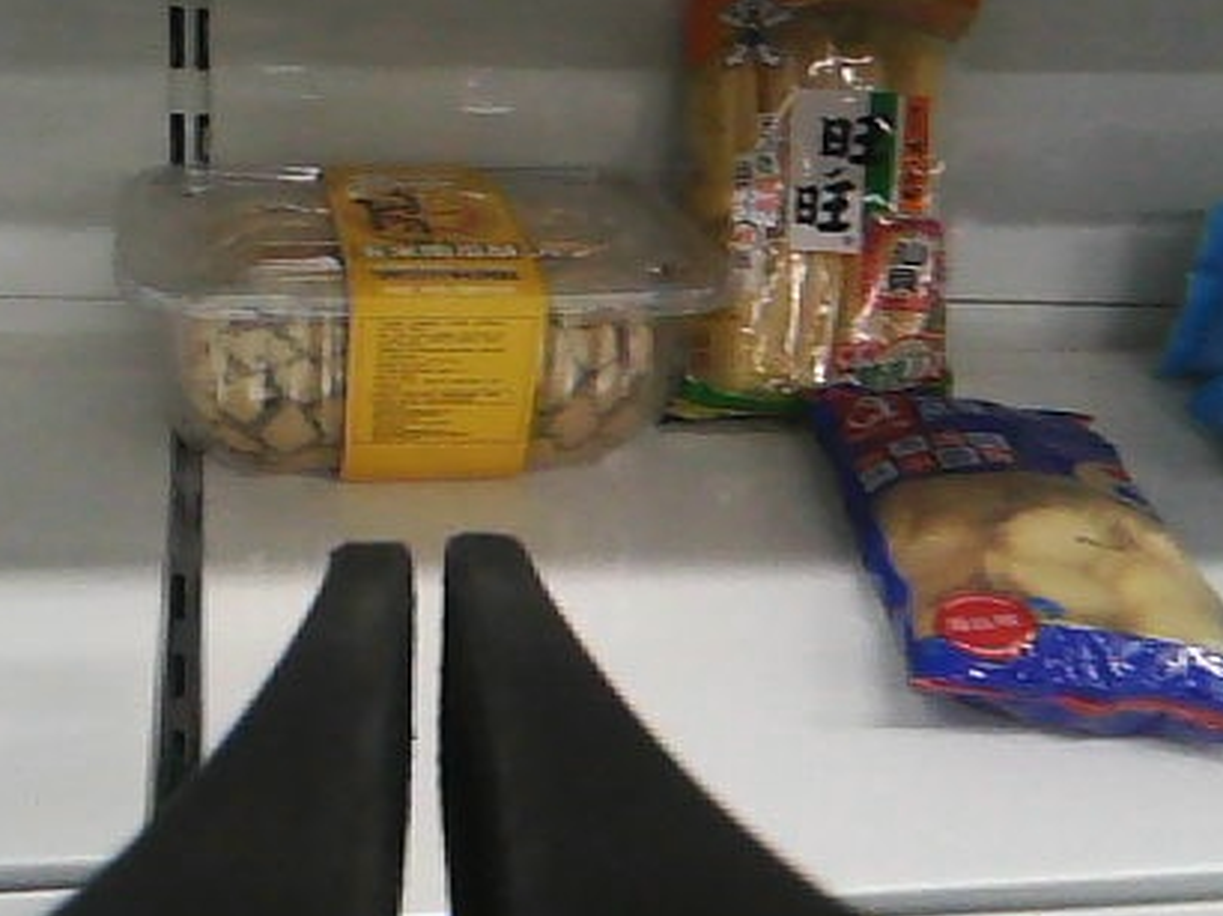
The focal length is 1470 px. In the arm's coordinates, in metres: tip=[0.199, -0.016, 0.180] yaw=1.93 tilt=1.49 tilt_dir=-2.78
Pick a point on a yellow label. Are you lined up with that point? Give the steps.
Yellow label: pixel (442, 270)
Going straight down, the gripper lands at: (420, 646)
Offset right in the image: about 0.022 m
Offset up in the image: about 0.403 m
Image right, in the arm's axes = (cos(yaw), sin(yaw)) = (cos(1.93), sin(1.93)) = (-0.352, 0.936)
Image up, in the arm's axes = (-sin(yaw), cos(yaw)) = (-0.936, -0.352)
Move = offset right * image right + offset up * image up = 0.022 * (-0.352, 0.936) + 0.403 * (-0.936, -0.352) = (-0.385, -0.121) m
New position = tip + move = (0.199, -0.016) + (-0.385, -0.121) = (-0.186, -0.137) m
Length of the move = sqrt((-0.385)^2 + (-0.121)^2) = 0.404 m
Lined up (within 0.02 m)? 0.404 >= 0.02, so no
